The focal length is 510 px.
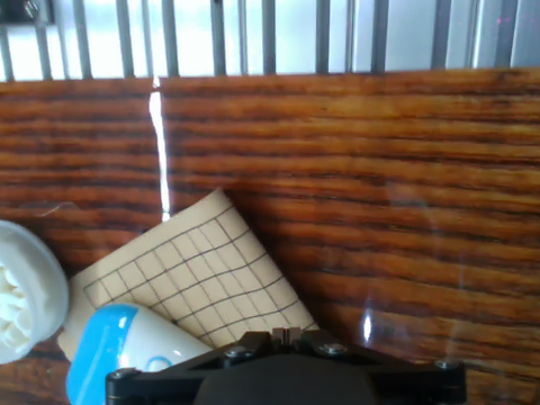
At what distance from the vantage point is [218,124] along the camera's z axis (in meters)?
0.392

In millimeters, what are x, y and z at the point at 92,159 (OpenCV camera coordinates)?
(-150, -37, 441)

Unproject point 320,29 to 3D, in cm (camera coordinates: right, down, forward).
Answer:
(3.4, -11.8, 34.7)

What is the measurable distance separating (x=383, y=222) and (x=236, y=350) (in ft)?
0.815

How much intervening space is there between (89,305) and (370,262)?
270 mm

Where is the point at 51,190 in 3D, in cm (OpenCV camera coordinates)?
(-19.5, -1.1, 46.6)

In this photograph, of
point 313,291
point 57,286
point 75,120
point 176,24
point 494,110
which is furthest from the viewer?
point 57,286

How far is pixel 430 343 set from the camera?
0.388m

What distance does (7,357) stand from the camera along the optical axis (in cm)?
47.6

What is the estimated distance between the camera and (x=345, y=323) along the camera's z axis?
1.335ft

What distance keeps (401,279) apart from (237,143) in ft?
0.531

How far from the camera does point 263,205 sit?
1.313ft

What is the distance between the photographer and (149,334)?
0.439 meters

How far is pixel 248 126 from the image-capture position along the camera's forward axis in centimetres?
38.5

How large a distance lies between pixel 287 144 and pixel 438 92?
113mm

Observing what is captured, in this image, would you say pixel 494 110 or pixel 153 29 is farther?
pixel 153 29

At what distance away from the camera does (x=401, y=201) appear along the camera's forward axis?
1.190ft

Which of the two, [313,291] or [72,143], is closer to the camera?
[313,291]

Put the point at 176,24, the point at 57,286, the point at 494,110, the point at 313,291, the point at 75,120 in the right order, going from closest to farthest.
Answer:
the point at 494,110 → the point at 176,24 → the point at 313,291 → the point at 75,120 → the point at 57,286

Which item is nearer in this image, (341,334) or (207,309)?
(341,334)

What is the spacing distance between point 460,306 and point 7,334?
39.2cm

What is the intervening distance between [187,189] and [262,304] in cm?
11.1

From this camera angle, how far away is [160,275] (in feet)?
1.465
